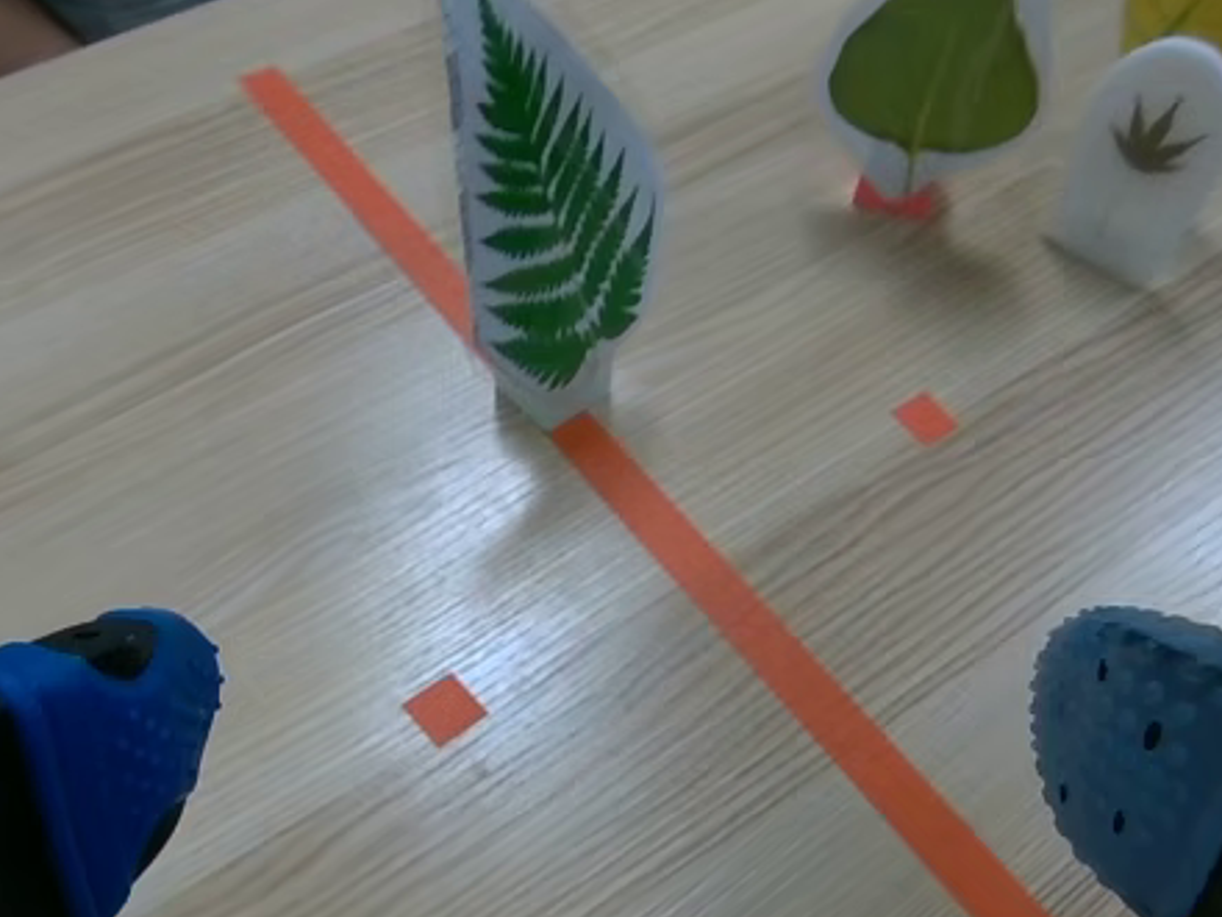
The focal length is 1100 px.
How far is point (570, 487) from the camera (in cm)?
39.6
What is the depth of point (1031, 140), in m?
0.49
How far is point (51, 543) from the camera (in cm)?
38.1
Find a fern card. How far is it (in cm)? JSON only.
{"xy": [559, 173], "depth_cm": 31.4}
